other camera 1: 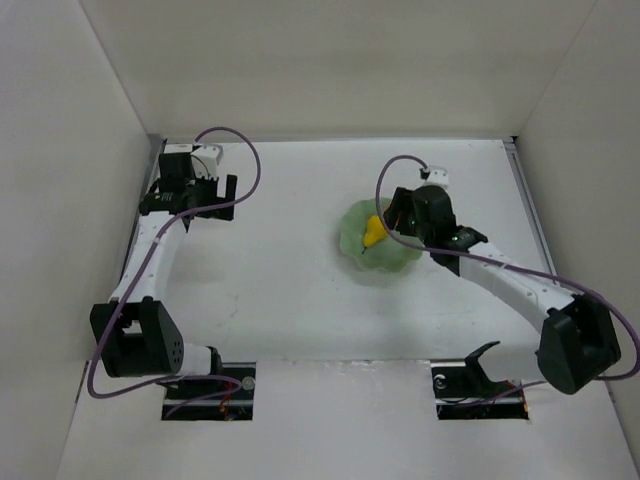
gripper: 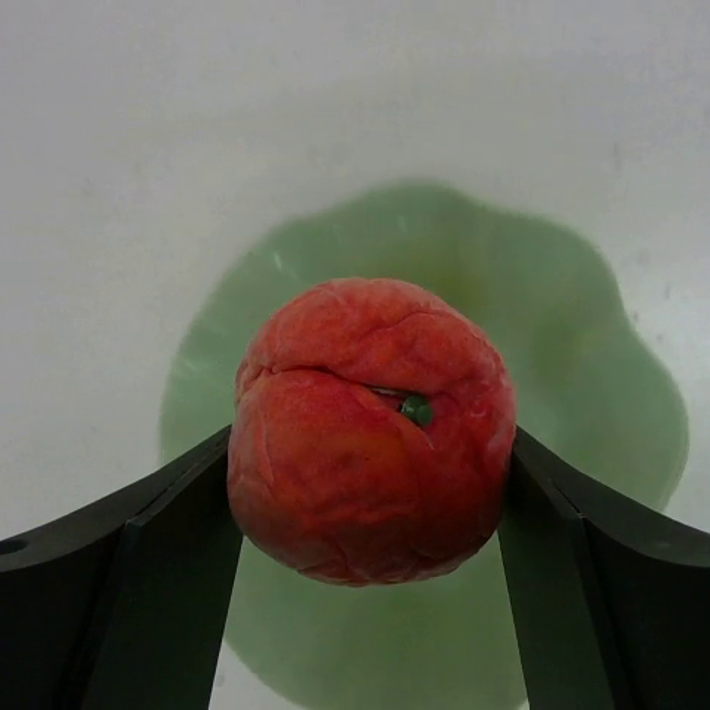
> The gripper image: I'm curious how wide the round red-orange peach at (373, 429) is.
roughly 5.5cm
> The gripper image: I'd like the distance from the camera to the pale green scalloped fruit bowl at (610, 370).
roughly 23.0cm
